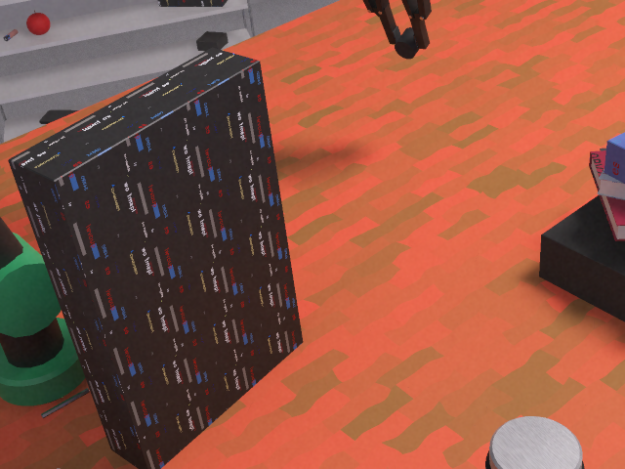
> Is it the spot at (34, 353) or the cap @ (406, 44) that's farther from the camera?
That would be the cap @ (406, 44).
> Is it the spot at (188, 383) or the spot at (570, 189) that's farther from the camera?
That would be the spot at (570, 189).
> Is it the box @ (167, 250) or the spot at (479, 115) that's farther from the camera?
That would be the spot at (479, 115).
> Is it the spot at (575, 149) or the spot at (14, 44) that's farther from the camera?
That would be the spot at (14, 44).
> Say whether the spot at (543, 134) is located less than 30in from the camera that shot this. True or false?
false
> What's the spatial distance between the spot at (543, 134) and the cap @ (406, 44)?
Roughly 9.6in.
